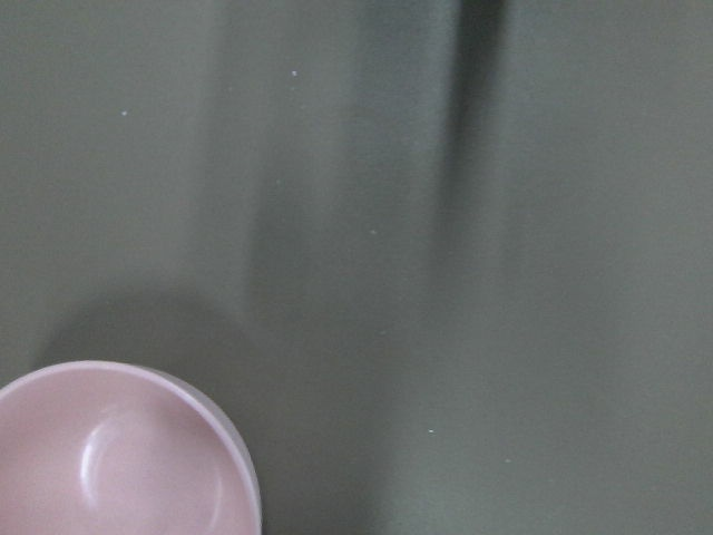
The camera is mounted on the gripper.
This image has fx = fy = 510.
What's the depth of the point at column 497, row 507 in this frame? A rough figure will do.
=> 25 cm
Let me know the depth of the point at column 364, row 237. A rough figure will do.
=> 26 cm
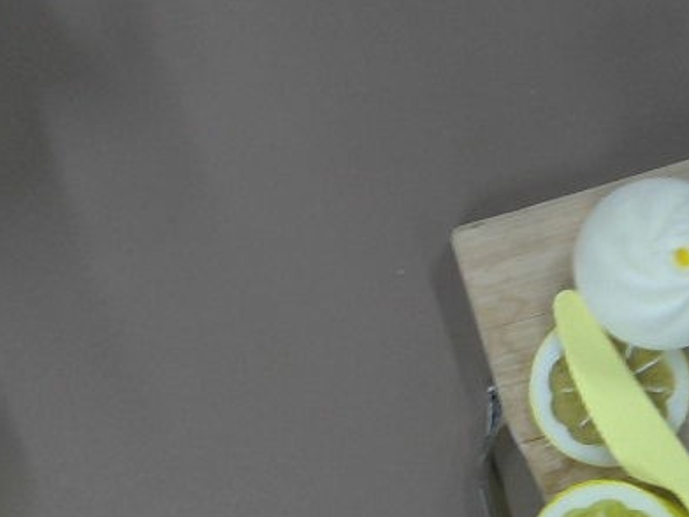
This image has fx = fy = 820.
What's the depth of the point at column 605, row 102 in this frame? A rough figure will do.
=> 32 cm
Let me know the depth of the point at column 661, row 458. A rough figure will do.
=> 28 cm
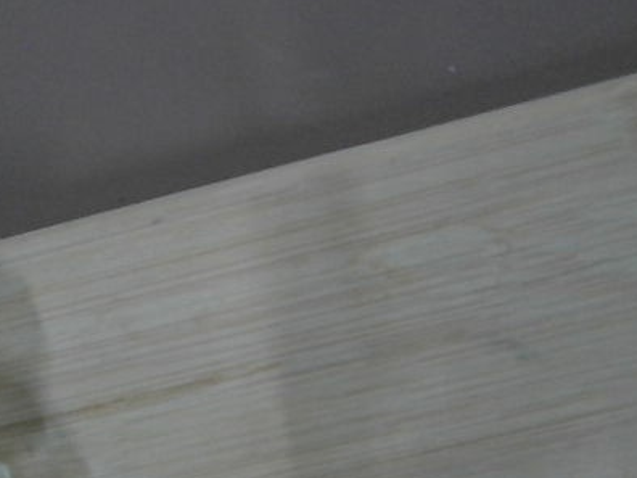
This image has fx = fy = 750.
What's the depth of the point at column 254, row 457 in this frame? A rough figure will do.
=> 16 cm
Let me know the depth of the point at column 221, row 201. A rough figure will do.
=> 15 cm
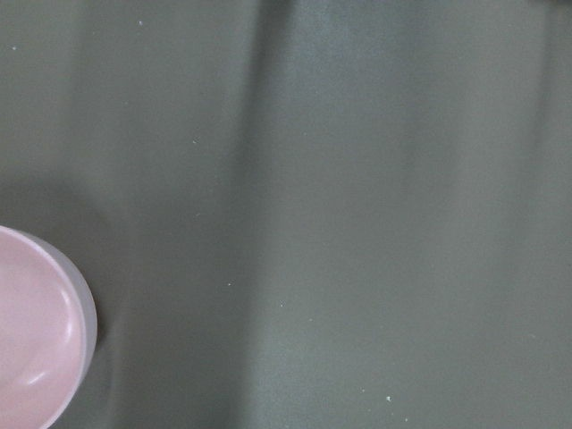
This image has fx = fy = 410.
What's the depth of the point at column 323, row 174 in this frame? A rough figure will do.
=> 29 cm
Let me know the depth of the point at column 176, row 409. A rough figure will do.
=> 29 cm
